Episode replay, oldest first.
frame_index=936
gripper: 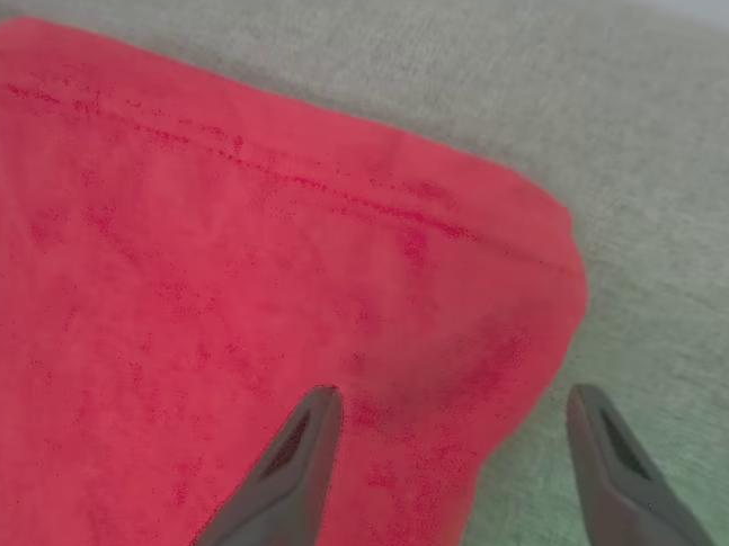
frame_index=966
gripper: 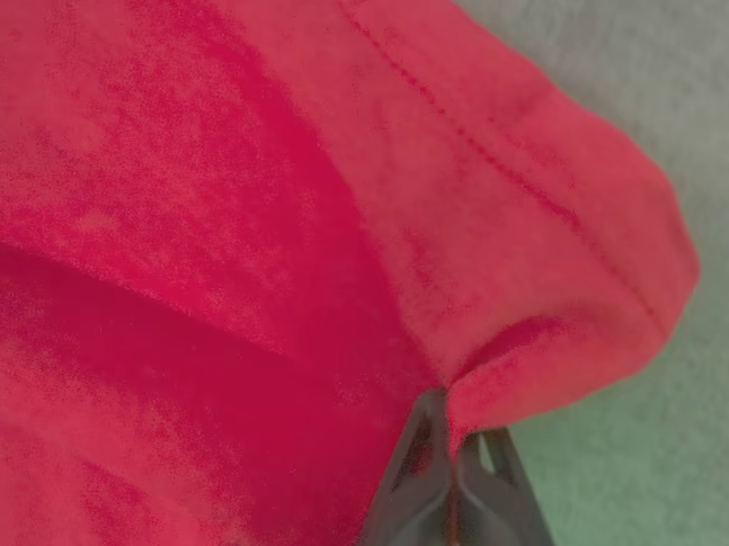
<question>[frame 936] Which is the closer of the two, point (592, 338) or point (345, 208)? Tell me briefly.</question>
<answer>The closer one is point (592, 338).</answer>
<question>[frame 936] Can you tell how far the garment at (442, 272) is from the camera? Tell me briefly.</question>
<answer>That's 0.151 m.</answer>
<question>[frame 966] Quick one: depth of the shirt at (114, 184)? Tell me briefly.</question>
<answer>Roughly 0.122 m.</answer>
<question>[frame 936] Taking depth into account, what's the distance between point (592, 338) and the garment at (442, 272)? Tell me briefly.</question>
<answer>Close to 0.044 m.</answer>
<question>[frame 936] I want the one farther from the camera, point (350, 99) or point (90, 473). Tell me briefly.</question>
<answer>That's point (350, 99).</answer>
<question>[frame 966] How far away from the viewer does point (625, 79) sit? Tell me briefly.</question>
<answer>0.116 m.</answer>
